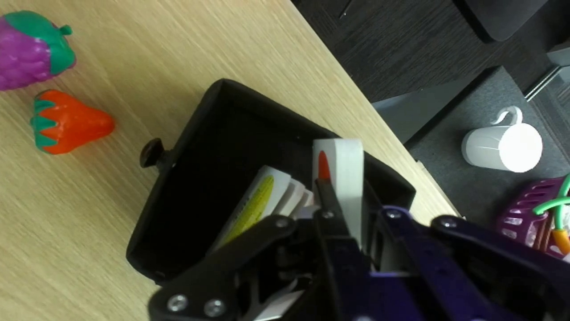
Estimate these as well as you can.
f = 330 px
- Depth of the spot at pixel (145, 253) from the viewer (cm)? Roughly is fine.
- 26 cm.
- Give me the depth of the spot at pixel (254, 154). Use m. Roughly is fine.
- 0.28 m.
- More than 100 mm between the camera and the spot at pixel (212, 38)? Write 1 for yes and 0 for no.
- 1
